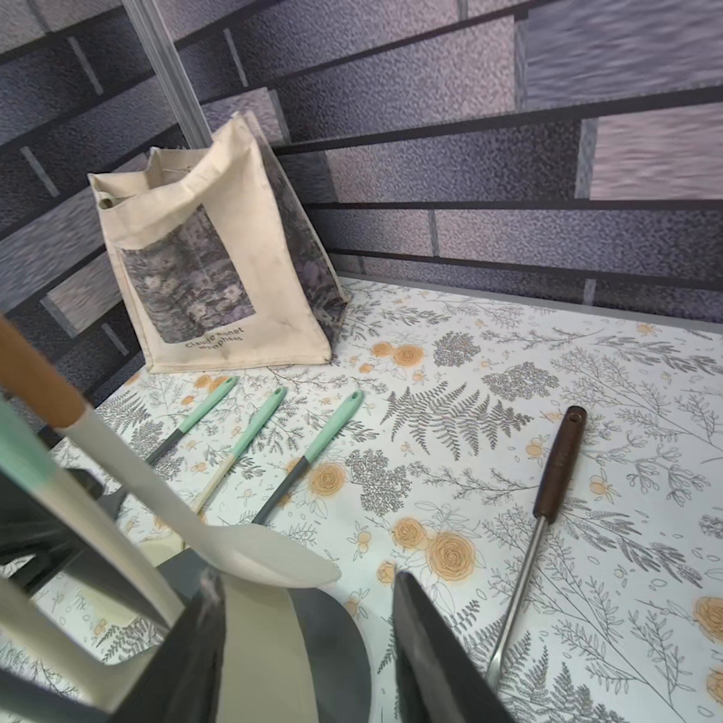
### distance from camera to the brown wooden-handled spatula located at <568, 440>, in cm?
I'd estimate 37.5 centimetres.

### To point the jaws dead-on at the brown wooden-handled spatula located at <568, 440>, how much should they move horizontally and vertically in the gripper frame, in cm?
Shift 24.4 centimetres to the right and 13.9 centimetres down.

